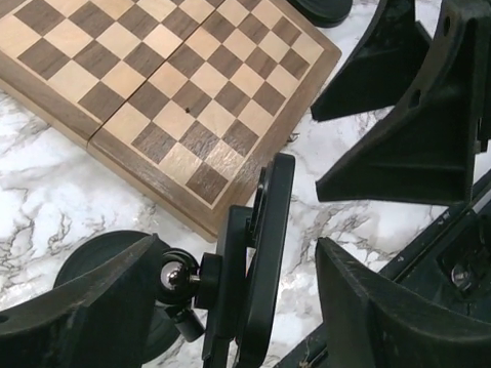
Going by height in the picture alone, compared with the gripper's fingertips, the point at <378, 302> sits lower.
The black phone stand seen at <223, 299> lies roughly 4 cm from the fingertips.
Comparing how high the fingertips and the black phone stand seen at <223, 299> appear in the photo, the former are higher.
